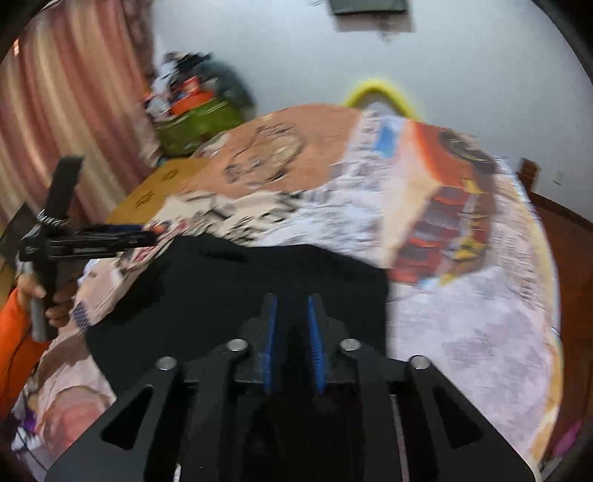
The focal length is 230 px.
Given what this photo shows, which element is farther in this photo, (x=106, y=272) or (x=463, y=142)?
(x=463, y=142)

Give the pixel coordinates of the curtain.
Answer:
(74, 111)

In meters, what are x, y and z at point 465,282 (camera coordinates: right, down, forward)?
(0.164, 0.033, 0.166)

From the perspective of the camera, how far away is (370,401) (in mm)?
49

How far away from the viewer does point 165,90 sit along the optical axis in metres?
1.24

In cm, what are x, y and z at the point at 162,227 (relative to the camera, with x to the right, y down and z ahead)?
(-26.9, -3.9, 42.7)

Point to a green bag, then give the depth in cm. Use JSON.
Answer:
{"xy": [200, 122], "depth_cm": 123.1}

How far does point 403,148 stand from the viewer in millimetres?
418

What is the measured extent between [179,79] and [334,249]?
1702 millimetres

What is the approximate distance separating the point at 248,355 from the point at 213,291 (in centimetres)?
12.2

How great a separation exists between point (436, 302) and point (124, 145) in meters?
1.86

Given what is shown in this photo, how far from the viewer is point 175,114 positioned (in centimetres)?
118.1

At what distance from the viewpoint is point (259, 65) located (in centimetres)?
114.3

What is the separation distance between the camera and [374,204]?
0.883ft

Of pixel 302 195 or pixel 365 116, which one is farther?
pixel 365 116

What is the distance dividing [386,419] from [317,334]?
0.04m

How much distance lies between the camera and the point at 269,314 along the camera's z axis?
0.312 feet

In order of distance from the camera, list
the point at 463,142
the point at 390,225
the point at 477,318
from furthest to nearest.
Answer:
the point at 463,142 → the point at 390,225 → the point at 477,318

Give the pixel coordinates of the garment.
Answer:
(241, 289)

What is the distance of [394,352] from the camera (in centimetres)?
14.9
